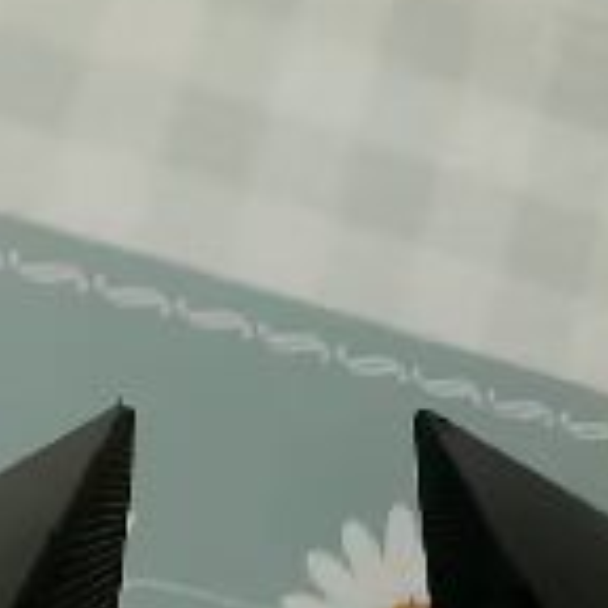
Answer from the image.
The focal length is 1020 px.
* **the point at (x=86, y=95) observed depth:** 16.3 inches
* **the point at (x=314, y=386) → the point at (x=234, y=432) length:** 1.5 inches
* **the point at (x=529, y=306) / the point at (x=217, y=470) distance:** 6.0 inches
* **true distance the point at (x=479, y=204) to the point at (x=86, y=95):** 6.8 inches
